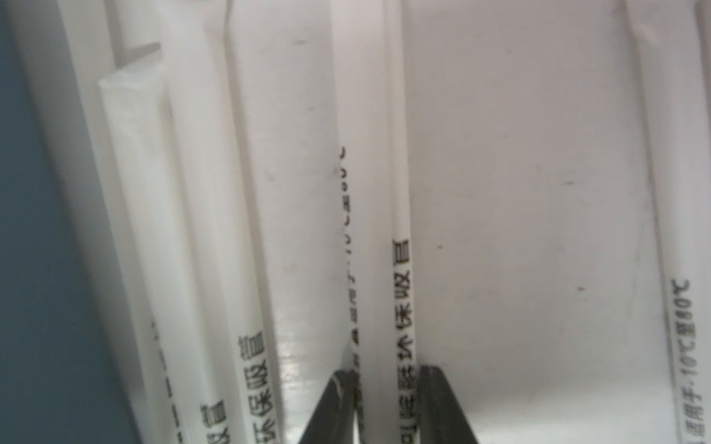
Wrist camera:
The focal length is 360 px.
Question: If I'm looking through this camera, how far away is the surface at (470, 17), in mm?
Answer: 75 mm

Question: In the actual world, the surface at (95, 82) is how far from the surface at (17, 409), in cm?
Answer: 6.3 cm

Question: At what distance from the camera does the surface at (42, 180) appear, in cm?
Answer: 8.4 cm

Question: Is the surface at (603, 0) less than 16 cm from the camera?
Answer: yes

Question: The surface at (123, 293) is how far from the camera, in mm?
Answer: 95 mm

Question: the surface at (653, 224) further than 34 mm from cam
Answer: yes

